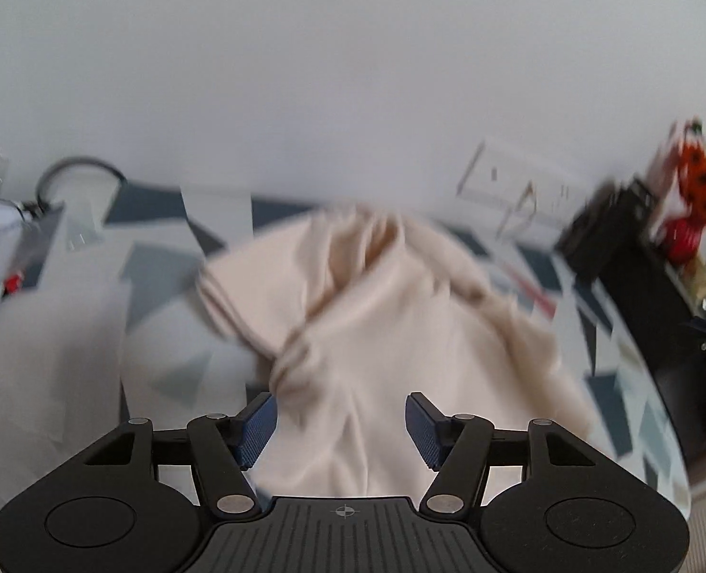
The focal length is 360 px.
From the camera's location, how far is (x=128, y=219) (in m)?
0.371

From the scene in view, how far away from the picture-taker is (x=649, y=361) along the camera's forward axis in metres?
0.524

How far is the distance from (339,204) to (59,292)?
0.380 m

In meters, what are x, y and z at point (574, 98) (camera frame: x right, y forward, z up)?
(0.331, 0.407, 0.290)

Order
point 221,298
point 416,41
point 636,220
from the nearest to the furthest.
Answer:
point 221,298
point 416,41
point 636,220

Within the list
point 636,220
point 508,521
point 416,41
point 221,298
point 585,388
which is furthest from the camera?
point 636,220

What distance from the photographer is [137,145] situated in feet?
1.208

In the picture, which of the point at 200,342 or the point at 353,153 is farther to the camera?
the point at 353,153

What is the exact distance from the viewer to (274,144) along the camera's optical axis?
1.368ft

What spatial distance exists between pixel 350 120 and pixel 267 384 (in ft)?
1.061

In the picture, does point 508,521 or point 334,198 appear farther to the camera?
point 334,198

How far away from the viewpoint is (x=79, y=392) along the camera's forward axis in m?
0.229

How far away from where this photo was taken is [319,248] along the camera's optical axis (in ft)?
1.032

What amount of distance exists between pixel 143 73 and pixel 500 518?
0.467 metres

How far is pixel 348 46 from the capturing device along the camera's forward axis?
1.104ft

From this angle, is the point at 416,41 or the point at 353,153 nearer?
the point at 416,41

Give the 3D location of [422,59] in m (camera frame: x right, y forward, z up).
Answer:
(0.083, 0.359, 0.273)

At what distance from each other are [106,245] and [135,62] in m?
0.218

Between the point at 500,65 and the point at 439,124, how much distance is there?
12.2 centimetres

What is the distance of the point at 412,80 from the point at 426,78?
18 mm

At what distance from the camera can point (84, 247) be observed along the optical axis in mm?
328

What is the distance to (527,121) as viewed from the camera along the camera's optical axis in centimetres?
43.6

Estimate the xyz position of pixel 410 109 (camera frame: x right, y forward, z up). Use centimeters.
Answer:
(7.3, 41.1, 22.6)
